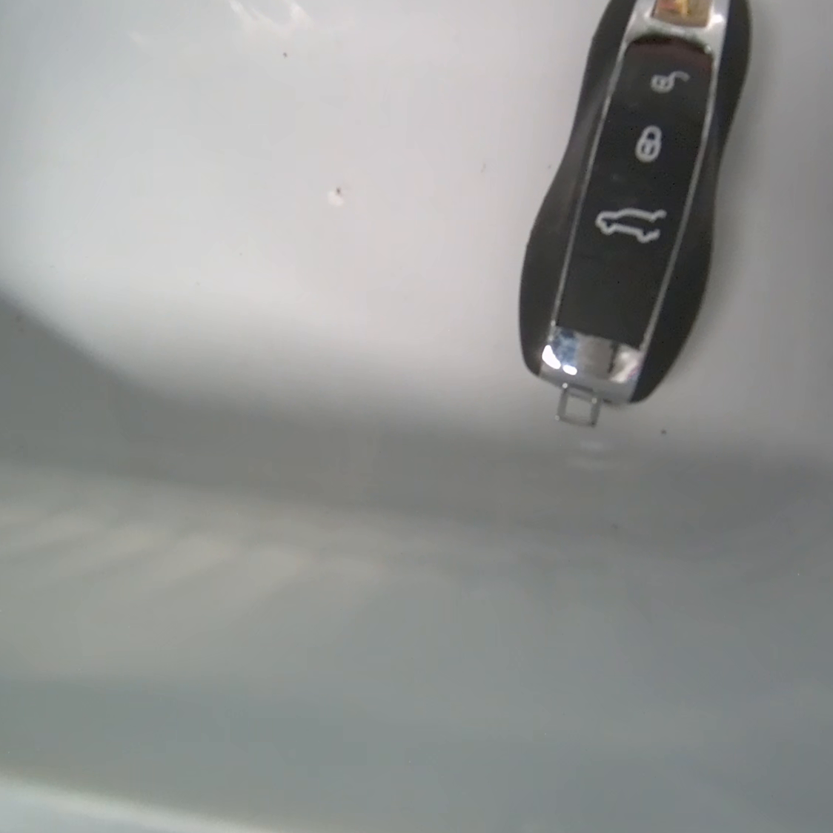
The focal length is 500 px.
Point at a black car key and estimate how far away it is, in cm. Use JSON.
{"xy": [618, 247], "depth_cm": 8.3}
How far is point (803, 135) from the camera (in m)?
0.098
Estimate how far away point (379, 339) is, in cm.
10.5
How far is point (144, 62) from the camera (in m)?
0.120
